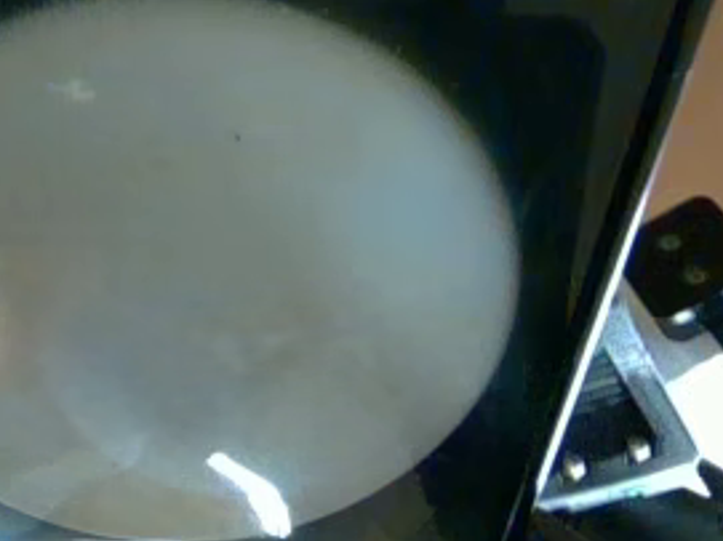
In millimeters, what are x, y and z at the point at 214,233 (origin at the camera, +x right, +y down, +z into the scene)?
(-12, -3, 69)

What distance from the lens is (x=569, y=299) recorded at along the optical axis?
80 mm

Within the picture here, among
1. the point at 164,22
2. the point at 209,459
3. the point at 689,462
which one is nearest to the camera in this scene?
the point at 164,22

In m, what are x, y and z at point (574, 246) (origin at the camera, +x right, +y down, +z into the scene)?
(0.017, -0.002, 0.077)

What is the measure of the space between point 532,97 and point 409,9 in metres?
0.01

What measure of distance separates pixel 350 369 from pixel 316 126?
0.02 m

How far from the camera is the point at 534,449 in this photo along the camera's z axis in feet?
0.29

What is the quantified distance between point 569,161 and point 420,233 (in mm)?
13

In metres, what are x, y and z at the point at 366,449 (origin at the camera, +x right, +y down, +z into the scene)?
(0.000, 0.017, 0.085)

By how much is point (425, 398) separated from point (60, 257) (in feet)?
0.12

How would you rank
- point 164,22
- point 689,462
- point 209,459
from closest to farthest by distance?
point 164,22 < point 209,459 < point 689,462

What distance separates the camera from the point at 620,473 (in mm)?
295

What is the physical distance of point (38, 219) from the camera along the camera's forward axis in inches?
2.57

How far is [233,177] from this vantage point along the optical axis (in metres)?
0.07

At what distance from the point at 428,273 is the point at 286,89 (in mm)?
21

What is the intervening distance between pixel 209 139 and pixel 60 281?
0.057 ft

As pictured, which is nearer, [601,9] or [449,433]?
[601,9]

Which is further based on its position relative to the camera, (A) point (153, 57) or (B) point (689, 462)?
(B) point (689, 462)

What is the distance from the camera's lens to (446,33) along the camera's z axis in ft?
0.21

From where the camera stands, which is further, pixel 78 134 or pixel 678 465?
pixel 678 465

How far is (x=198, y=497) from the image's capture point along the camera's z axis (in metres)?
0.08

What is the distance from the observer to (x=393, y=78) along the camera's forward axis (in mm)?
65

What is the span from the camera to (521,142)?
0.07 m
